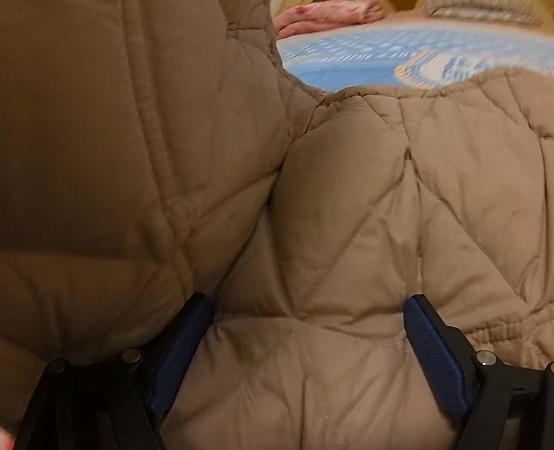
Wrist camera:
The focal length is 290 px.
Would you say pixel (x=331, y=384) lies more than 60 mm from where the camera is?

yes

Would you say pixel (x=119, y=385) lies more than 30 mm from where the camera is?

yes

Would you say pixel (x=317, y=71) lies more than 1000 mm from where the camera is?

no

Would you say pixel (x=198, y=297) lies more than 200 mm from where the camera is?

no

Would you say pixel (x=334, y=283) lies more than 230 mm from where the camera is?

no

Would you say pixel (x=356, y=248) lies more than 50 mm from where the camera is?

yes

